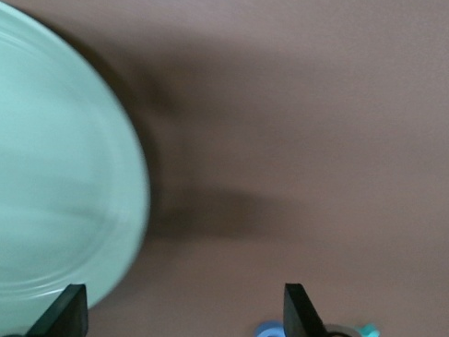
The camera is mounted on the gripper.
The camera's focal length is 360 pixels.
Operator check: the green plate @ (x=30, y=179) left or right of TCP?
left
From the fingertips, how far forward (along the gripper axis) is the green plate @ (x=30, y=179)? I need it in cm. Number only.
4.4
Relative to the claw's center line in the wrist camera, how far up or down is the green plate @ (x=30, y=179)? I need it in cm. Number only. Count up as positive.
+4.6
